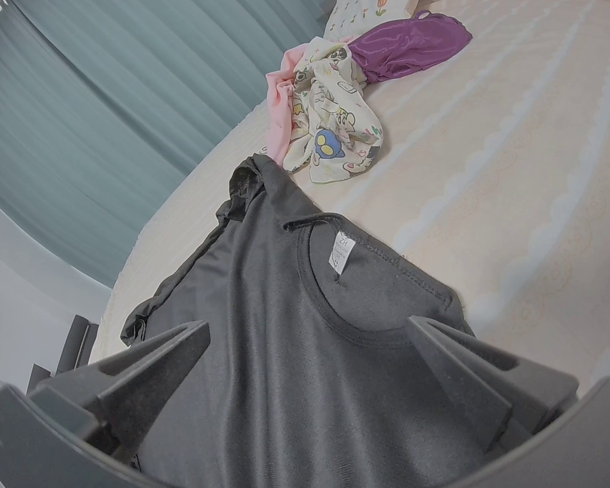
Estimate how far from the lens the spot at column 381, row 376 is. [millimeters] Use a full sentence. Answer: Along the camera's viewing axis, the spot at column 381, row 376 is 118 millimeters out.
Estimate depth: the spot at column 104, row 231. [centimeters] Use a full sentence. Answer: The spot at column 104, row 231 appears at a camera distance of 153.4 centimeters.
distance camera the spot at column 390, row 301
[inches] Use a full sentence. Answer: The spot at column 390, row 301 is at a depth of 5.6 inches.
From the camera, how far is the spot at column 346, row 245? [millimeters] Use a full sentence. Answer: The spot at column 346, row 245 has a depth from the camera of 175 millimeters.
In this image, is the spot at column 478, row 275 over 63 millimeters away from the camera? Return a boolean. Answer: true
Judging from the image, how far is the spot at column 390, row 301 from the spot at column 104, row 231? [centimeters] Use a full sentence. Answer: The distance from the spot at column 390, row 301 to the spot at column 104, row 231 is 235.6 centimeters.
